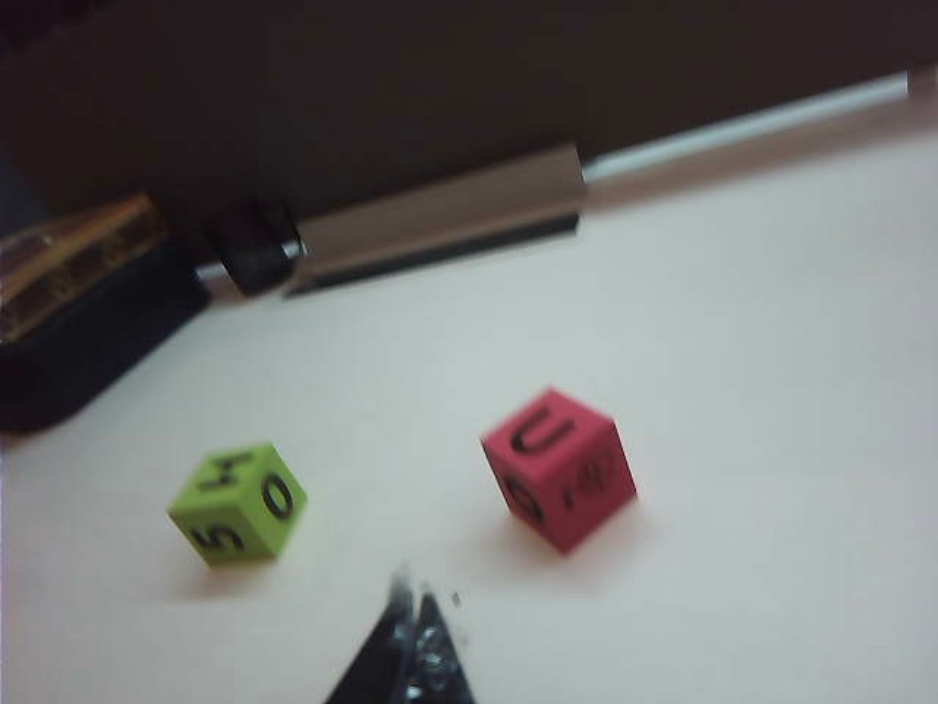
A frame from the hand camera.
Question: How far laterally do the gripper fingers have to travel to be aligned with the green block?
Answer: About 5.3 inches to the left, I think.

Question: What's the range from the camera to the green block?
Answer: About 15.3 inches from the camera.

